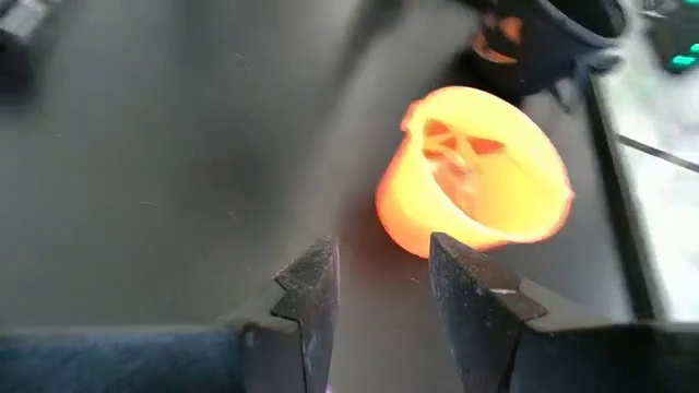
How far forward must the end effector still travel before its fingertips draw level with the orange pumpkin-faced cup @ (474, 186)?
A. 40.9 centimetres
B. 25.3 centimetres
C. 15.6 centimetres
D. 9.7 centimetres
B. 25.3 centimetres
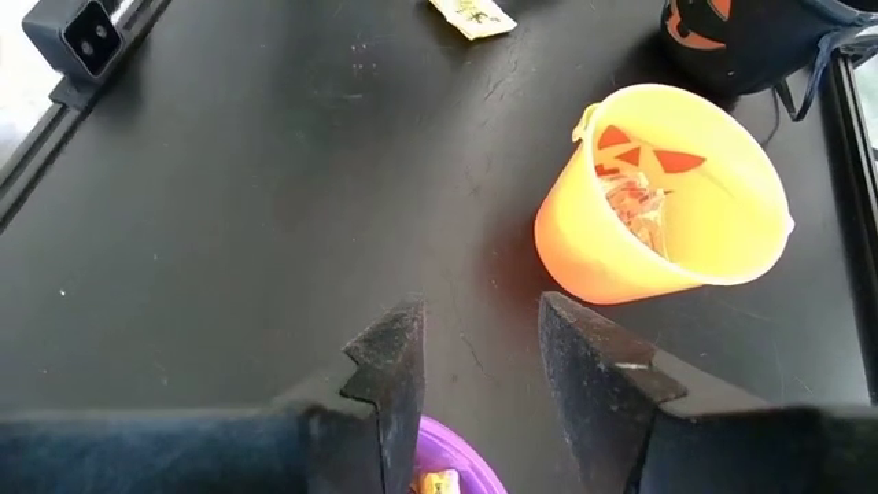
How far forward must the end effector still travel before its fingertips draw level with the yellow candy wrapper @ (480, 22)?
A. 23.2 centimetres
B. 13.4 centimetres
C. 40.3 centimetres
C. 40.3 centimetres
